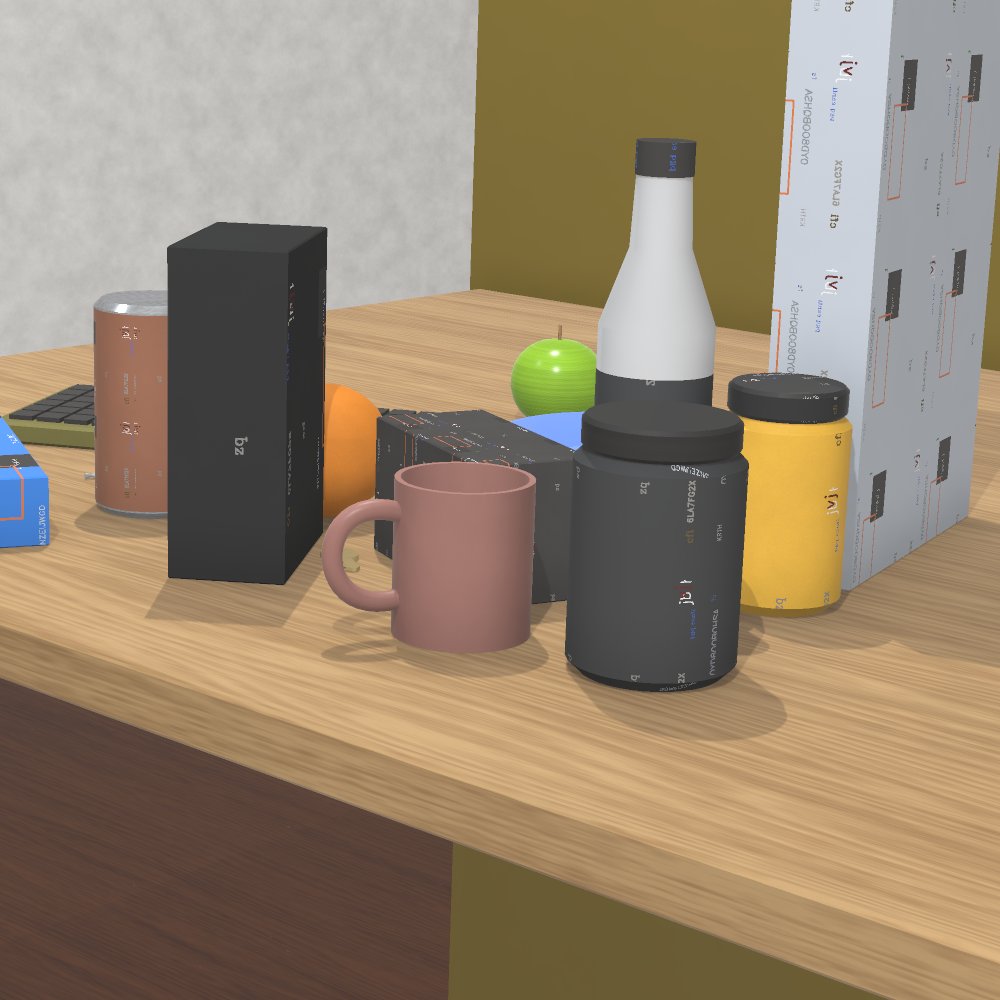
[request] Estimate depth: point x=996, y=255. (Unit: cm)
[reply] 181.7 cm
[request] Now find how far the jar at pixel x=656, y=545 is from the mug at pixel x=449, y=556. (Unit: cm)
[reply] 10.9 cm
[request] How far apart, point to point, are point x=546, y=734 and the box at pixel x=245, y=400 in cm?
[reply] 27.9 cm
